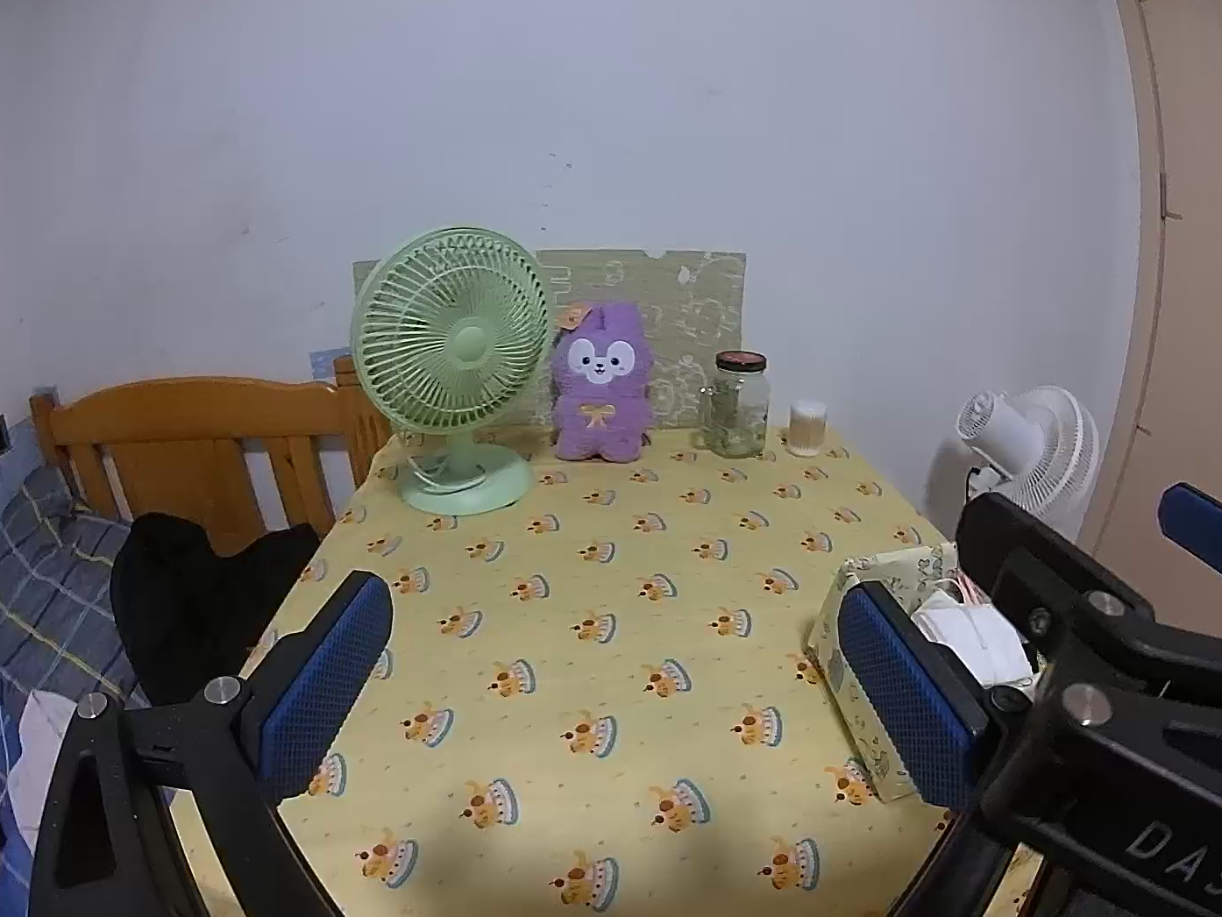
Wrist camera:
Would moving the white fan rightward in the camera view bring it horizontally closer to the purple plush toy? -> no
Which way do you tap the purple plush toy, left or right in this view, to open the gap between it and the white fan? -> left
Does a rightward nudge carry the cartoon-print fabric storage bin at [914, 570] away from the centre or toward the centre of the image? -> away from the centre
